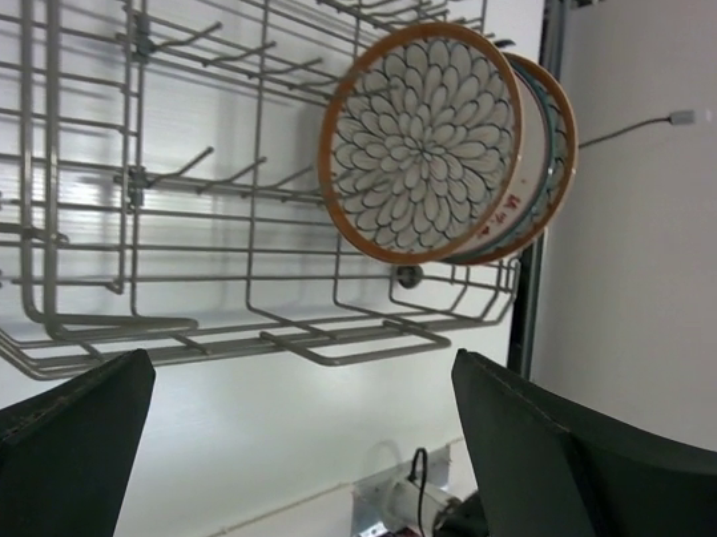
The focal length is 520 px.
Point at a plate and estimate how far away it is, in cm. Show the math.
Location: (419, 149)
Endpoints: (364, 253), (475, 31)
Size in pixels = sqrt((475 - 364)^2 + (253 - 31)^2) = 248 px
Real size ≈ 21.3 cm
Depth = focal length * real size / size in pixels = 520 * 21.3 / 248 = 44.7 cm
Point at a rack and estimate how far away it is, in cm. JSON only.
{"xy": [92, 140], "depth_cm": 39.2}
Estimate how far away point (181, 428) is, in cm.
49.2
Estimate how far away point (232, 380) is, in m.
0.521
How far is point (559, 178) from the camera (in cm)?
45.5
